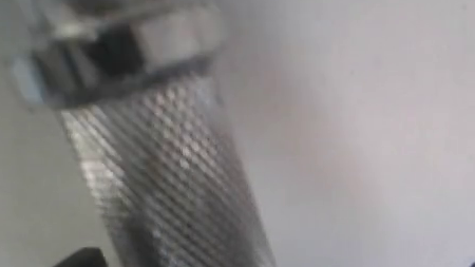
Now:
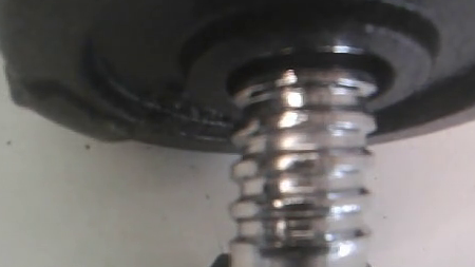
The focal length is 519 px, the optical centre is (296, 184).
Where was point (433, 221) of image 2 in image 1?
out of view
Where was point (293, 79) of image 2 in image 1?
out of view
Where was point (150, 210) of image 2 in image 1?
out of view
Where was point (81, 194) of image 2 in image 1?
out of view
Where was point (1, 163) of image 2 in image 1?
out of view
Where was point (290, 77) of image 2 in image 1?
out of view
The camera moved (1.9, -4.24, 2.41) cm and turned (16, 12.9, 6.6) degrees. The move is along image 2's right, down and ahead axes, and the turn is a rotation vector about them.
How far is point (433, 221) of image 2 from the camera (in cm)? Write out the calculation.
In image 1: out of view, so can't triangulate
Estimated depth ≈ 17.3 cm
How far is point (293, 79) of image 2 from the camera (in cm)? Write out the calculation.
In image 1: out of view, so can't triangulate
Estimated depth ≈ 8.2 cm
